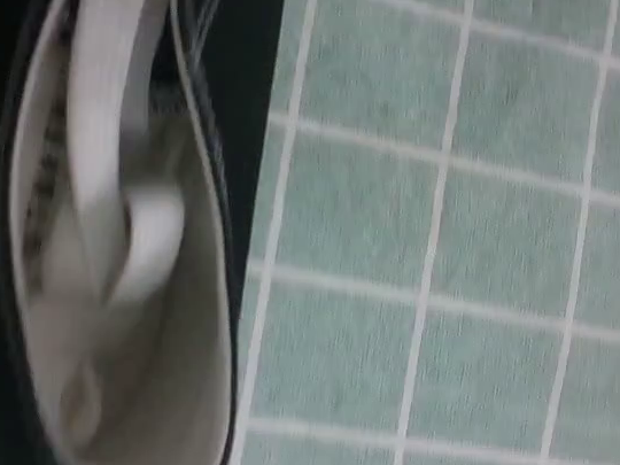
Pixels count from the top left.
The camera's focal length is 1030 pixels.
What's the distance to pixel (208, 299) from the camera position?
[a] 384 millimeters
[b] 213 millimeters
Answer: [b] 213 millimeters
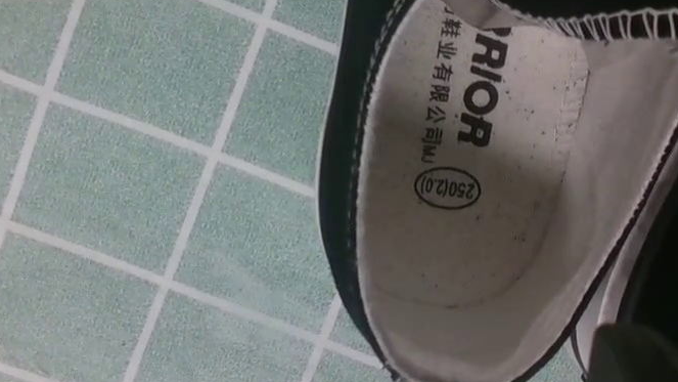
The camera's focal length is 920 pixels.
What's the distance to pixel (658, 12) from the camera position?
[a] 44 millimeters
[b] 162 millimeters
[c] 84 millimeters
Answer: [b] 162 millimeters
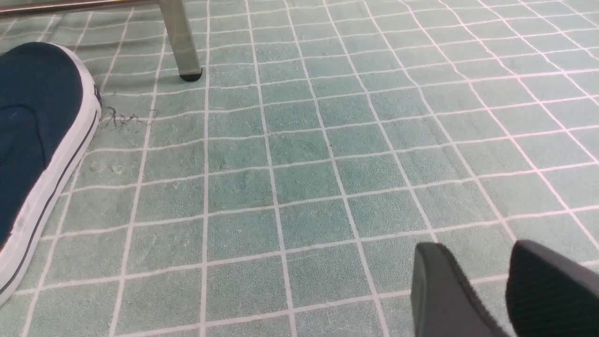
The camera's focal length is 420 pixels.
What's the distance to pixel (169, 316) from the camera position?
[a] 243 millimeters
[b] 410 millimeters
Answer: [a] 243 millimeters
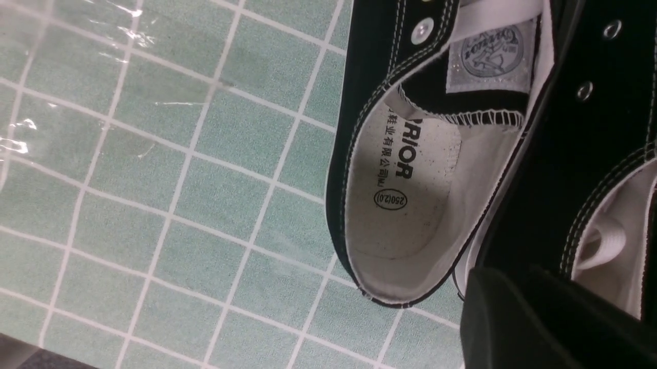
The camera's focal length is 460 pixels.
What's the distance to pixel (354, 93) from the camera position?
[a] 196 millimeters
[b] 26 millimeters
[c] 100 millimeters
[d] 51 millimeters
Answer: [a] 196 millimeters
